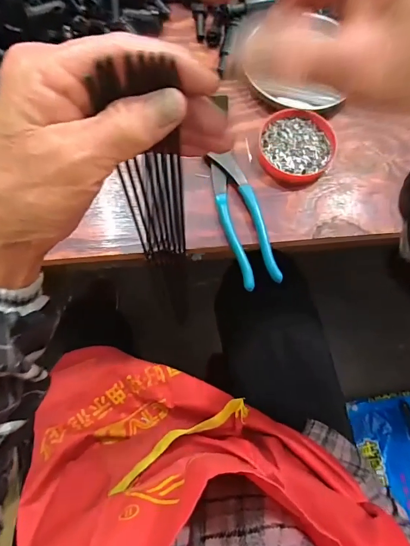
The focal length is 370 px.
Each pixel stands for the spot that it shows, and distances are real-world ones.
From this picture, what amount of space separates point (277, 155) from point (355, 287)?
34.51 inches

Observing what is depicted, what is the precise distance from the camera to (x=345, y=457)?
1.448 feet

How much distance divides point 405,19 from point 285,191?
0.25 meters

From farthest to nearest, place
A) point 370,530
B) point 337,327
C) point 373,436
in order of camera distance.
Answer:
point 337,327
point 373,436
point 370,530

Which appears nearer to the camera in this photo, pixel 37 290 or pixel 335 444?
pixel 37 290

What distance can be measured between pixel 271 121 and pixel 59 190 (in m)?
0.30

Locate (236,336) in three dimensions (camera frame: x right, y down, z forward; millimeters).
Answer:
(48, 95, 557)

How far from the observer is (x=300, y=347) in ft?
1.72

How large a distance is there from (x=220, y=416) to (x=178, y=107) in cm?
30.3

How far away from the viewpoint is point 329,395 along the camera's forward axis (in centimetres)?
50.2

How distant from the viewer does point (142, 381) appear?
1.602ft

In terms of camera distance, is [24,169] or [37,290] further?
[37,290]

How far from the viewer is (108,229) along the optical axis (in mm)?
383

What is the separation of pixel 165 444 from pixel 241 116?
35.2 centimetres

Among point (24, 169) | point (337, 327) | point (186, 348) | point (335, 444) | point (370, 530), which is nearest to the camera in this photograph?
point (24, 169)

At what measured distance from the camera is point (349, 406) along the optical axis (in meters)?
1.03

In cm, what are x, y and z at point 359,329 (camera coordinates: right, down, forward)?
(49.4, 18.1, 118.6)

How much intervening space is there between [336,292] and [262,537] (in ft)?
3.55

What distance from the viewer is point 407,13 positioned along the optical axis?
13.7 cm

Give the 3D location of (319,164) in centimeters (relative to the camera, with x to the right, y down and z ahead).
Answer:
(12.1, -11.5, 39.1)

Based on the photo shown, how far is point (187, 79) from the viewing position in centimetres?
16.7

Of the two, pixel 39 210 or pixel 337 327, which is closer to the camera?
pixel 39 210

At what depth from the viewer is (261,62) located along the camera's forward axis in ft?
0.46
